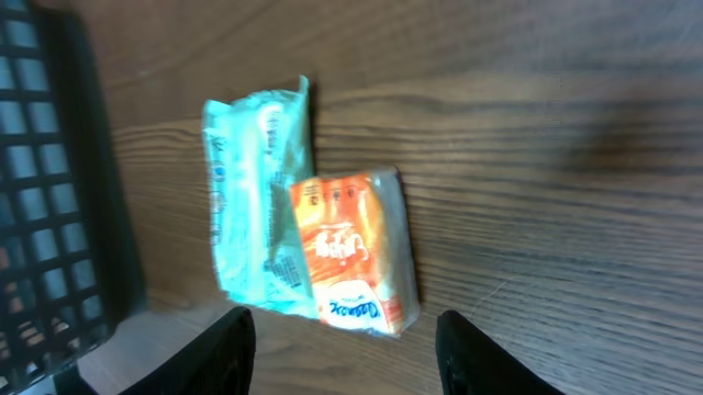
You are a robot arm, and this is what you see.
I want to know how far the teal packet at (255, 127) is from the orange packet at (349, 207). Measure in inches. 2.9 in.
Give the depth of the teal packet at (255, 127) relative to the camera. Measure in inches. 7.5 in.
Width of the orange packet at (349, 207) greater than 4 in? No.
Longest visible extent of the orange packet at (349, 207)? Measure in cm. 7.2 cm.
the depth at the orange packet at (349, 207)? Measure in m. 0.158 m.
